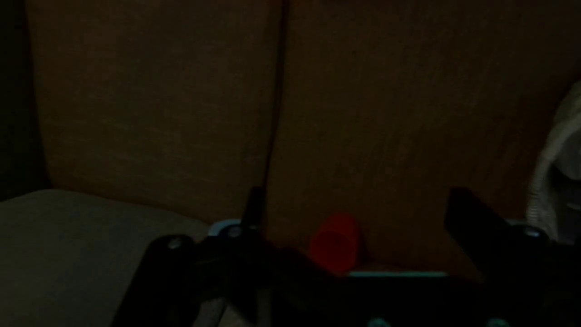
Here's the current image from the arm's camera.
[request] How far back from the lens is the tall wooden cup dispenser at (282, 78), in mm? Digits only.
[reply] can't see any tall wooden cup dispenser
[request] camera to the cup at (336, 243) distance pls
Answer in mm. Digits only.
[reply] 575
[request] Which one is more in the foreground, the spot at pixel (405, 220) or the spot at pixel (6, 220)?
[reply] spot at pixel (405, 220)
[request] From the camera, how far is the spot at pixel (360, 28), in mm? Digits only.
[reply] 501
